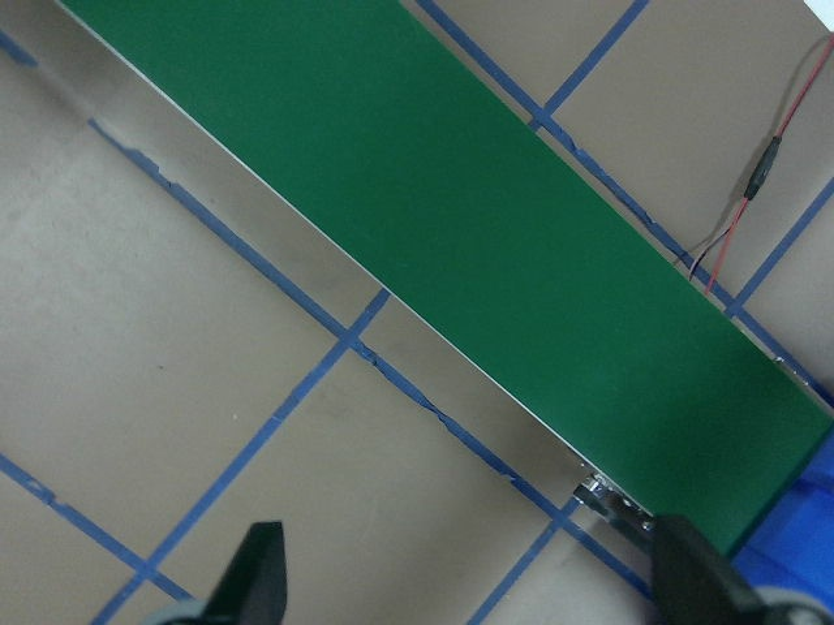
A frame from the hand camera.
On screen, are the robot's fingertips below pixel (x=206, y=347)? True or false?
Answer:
true
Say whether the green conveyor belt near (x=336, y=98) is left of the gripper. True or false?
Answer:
true
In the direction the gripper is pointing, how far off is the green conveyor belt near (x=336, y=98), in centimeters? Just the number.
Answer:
26.1
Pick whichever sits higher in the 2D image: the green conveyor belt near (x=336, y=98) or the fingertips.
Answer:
the green conveyor belt near (x=336, y=98)
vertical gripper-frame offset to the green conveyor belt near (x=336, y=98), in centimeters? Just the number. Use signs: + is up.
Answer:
17.2
